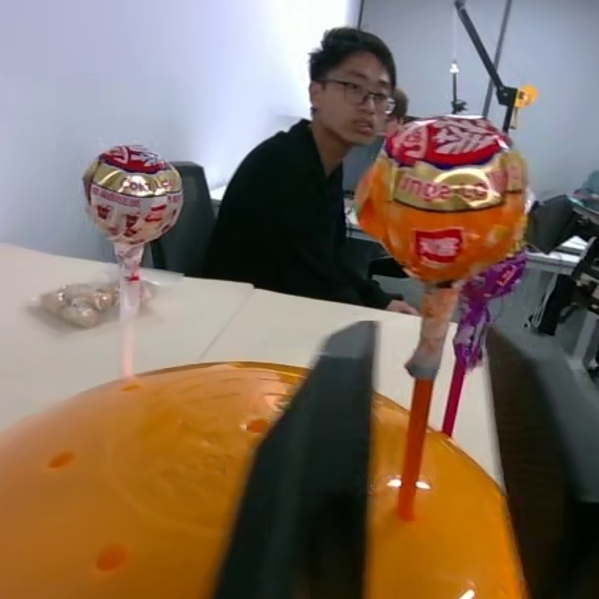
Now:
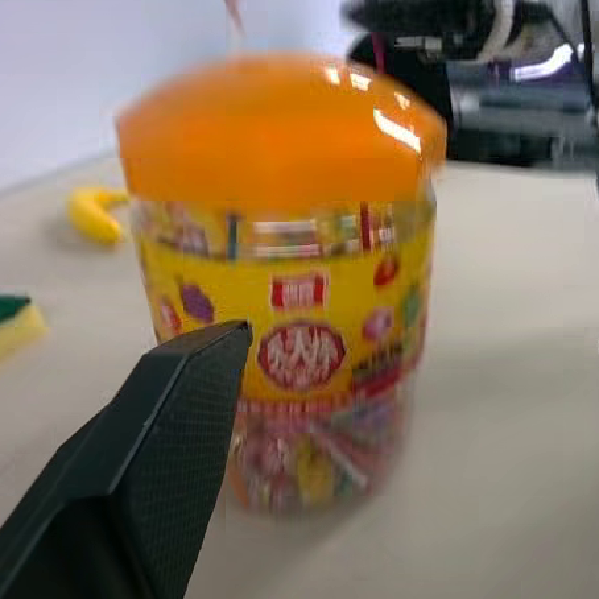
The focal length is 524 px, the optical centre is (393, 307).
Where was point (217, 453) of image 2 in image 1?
on the gripper
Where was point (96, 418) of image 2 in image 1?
on the gripper
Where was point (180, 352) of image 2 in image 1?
on the gripper
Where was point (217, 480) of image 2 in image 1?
on the gripper
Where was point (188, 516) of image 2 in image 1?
on the gripper
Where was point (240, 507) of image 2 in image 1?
out of view
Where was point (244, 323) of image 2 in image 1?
on the gripper
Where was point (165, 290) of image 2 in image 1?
out of view
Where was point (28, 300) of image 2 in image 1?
out of view
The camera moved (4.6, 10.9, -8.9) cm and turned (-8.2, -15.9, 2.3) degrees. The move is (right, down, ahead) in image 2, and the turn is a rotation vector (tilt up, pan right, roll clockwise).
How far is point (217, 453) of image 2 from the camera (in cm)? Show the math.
Match in image 1: it moves with the camera, so can't triangulate
Estimated depth ≈ 8.1 cm
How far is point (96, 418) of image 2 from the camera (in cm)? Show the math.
Match in image 1: it moves with the camera, so can't triangulate
Estimated depth ≈ 6.4 cm
